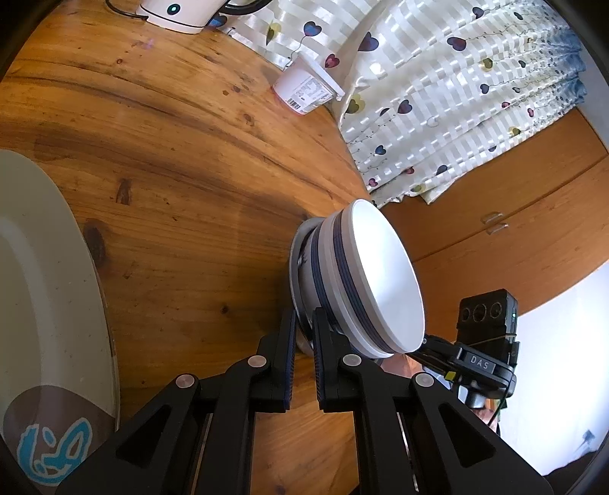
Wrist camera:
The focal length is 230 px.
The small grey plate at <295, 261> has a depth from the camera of 13.5 cm.
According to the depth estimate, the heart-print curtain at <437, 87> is 58.7 cm from the camera.
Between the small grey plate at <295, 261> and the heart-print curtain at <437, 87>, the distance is 91.8 cm.
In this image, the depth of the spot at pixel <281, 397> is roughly 6.5 cm.
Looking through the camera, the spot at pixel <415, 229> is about 98.5 cm away.
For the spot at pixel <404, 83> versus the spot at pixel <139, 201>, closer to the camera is the spot at pixel <139, 201>.
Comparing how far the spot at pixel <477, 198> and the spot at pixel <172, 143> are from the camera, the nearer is the spot at pixel <172, 143>.
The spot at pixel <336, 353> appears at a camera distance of 8.4 cm.
